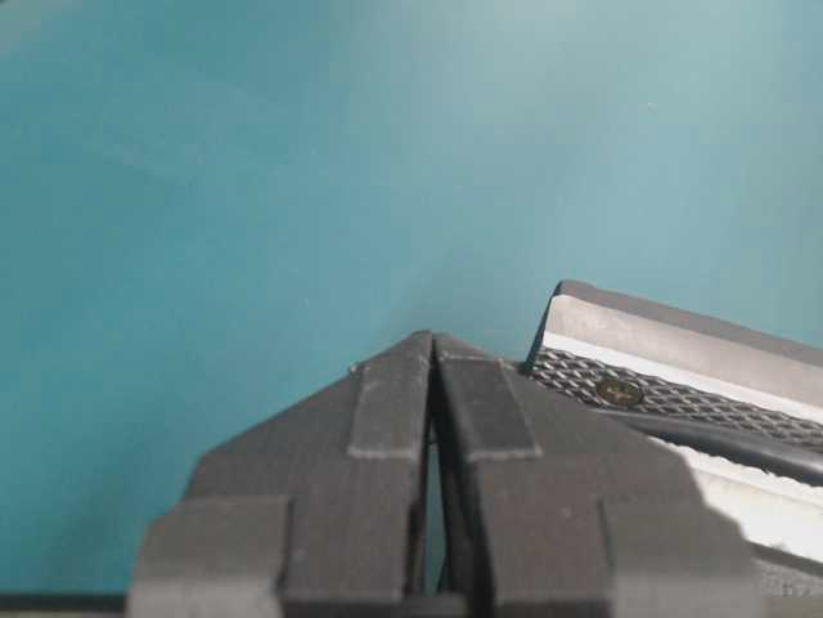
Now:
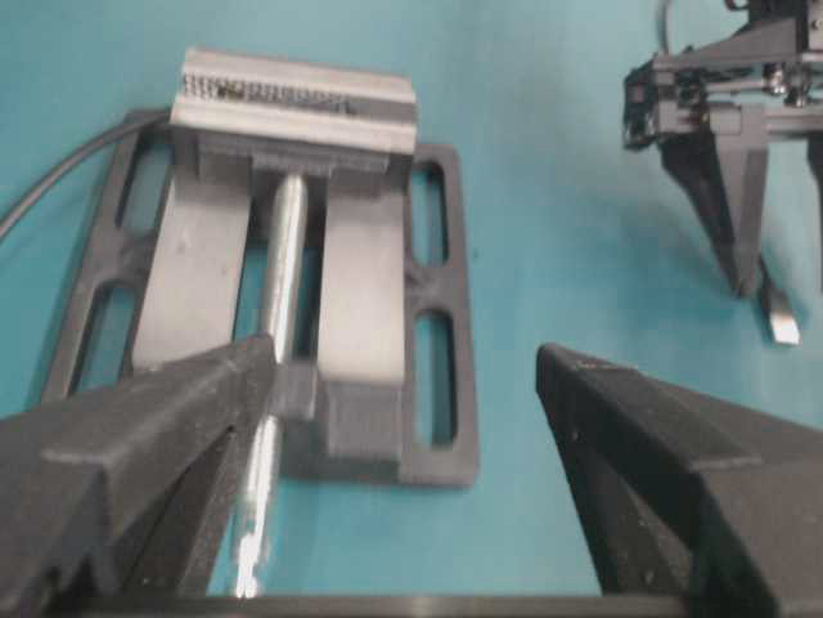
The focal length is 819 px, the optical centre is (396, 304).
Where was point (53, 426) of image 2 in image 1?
on the gripper
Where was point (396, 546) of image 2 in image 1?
out of view
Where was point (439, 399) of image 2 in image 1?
out of view
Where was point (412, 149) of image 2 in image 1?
out of view
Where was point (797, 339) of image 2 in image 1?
out of view
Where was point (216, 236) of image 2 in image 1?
out of view
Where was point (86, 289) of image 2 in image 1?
out of view
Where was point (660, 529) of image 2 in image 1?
on the gripper
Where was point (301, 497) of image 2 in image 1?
out of view
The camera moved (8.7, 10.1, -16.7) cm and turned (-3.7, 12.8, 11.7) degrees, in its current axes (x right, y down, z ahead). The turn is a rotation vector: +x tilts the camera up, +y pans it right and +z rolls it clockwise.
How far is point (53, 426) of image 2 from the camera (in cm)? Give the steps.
Match in image 1: it moves with the camera, so can't triangulate
Depth ≈ 10.1 cm
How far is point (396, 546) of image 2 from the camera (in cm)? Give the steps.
Match in image 1: out of view, so can't triangulate
Depth ≈ 29.4 cm
